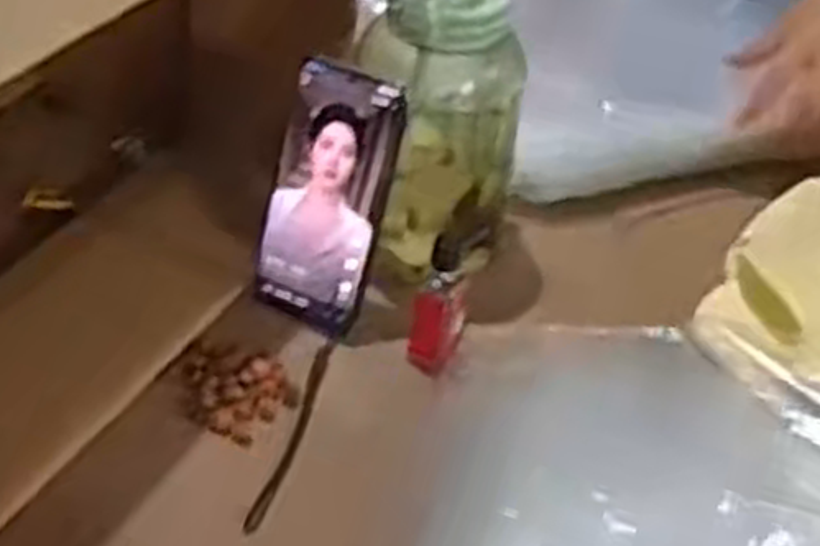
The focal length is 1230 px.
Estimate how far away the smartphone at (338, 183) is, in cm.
74.7
